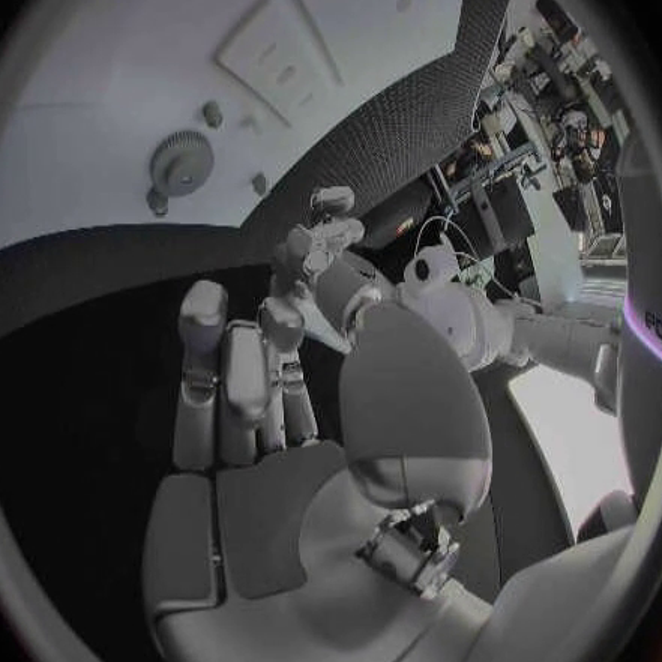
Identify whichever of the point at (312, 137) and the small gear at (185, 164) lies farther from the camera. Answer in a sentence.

Depth comparison of the point at (312, 137) and the small gear at (185, 164): the farther is the point at (312, 137).

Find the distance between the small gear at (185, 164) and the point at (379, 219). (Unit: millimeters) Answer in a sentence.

From the small gear at (185, 164) to the point at (379, 219) it is 1373 mm.

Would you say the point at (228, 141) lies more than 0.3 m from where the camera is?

no

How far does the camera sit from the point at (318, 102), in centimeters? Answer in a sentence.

From where the picture was taken, the point at (318, 102) is about 16.3 cm away.

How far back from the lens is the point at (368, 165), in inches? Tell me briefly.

The point at (368, 165) sits 14.1 in from the camera.

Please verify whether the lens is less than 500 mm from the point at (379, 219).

no

